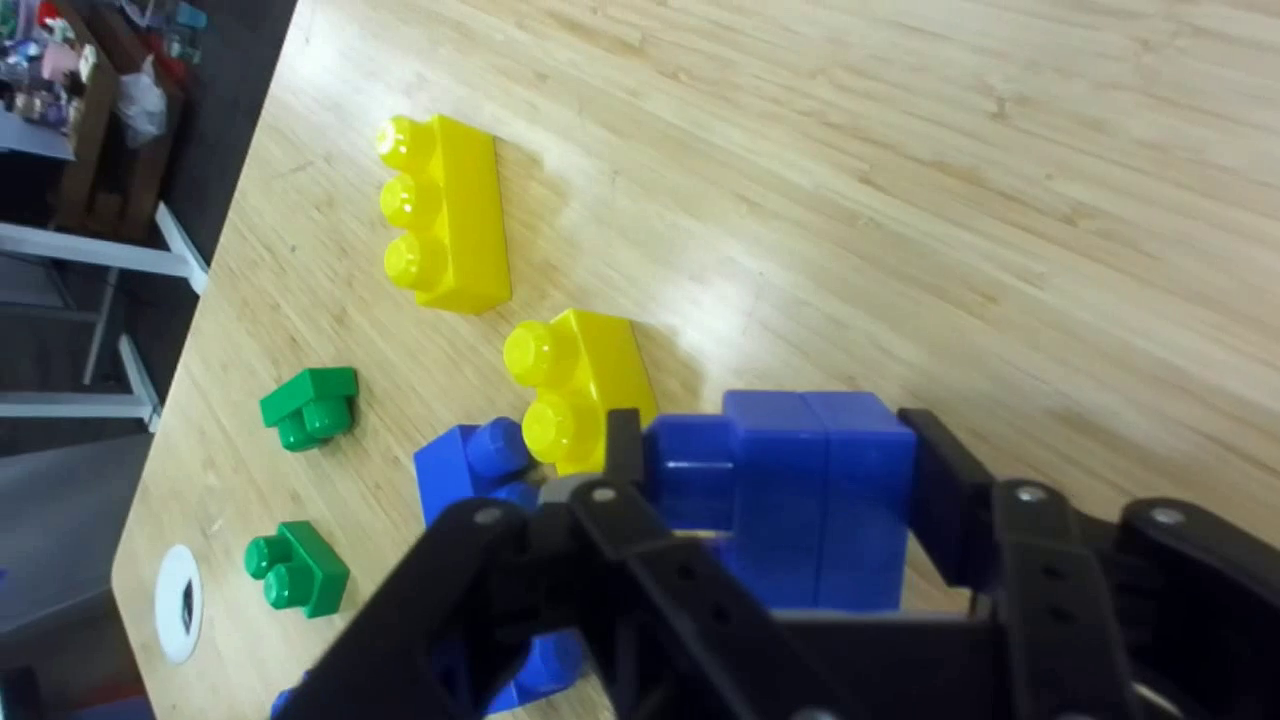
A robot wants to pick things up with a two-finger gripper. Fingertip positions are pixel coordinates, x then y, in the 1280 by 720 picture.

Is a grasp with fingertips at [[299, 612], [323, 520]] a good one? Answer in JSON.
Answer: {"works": true}

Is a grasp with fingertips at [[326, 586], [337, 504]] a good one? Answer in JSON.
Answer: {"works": false, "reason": "finger_hits_object"}

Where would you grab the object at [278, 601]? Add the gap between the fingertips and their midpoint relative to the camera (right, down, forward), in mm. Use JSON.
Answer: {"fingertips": [[301, 623], [324, 514]], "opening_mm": 72, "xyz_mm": [-205, 129, 462]}

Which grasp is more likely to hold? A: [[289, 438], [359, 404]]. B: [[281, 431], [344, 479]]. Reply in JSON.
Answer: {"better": "A", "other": "slips"}

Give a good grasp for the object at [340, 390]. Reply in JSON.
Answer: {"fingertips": [[308, 359], [330, 474]]}

